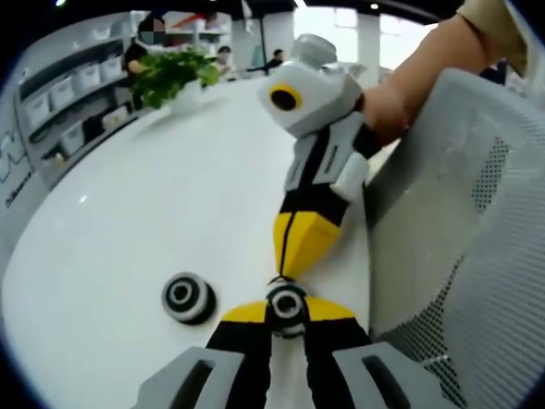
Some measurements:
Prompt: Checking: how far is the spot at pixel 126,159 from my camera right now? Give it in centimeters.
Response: 42.0

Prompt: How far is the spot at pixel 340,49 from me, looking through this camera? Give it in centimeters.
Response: 322.5

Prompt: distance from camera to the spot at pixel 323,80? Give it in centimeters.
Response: 11.6

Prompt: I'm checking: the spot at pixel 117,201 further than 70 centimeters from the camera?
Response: No.

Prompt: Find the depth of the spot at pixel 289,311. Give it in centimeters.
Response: 12.1

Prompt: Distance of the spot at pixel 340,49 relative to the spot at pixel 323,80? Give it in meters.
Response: 4.845

